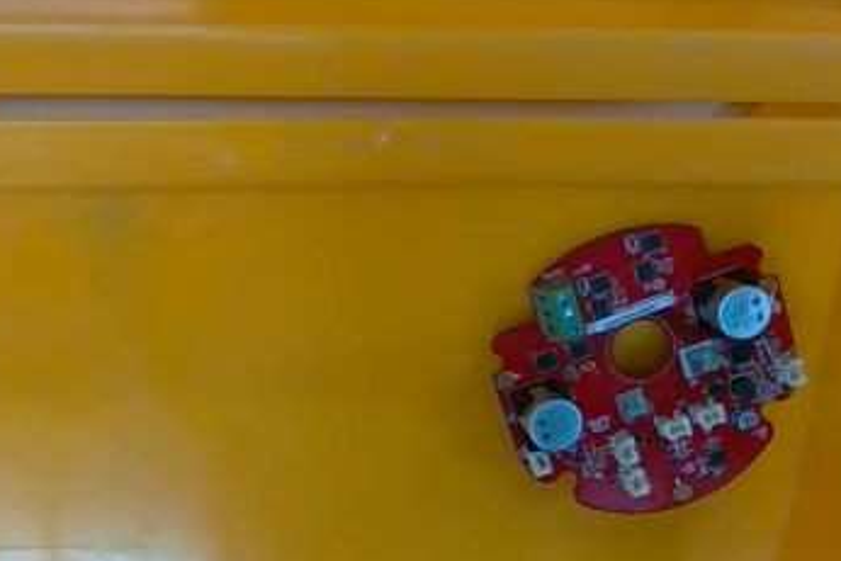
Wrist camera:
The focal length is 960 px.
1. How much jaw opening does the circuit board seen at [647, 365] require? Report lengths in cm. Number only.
9.1
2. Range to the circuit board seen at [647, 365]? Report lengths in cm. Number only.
29.9
